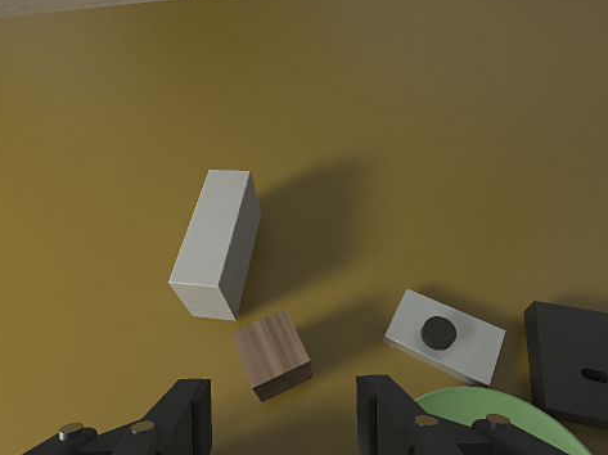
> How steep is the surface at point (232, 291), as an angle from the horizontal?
around 90 deg
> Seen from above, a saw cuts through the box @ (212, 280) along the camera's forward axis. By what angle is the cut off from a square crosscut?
around 83 deg
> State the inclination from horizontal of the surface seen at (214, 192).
around 0 deg
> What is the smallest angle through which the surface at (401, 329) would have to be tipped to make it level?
around 0 deg
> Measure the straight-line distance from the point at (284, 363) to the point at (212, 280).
around 7.3cm
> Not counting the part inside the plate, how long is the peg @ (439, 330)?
around 0.8cm
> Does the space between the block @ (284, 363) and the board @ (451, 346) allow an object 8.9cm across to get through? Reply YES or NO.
NO
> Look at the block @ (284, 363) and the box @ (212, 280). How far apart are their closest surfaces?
around 2.6cm
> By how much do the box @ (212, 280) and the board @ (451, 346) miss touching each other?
around 11.4cm
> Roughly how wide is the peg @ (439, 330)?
around 2.2cm
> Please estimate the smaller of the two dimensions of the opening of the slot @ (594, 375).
around 0.7cm
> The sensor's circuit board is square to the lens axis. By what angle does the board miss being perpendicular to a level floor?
around 53 deg
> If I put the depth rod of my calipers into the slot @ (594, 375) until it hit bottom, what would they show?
around 0.9cm
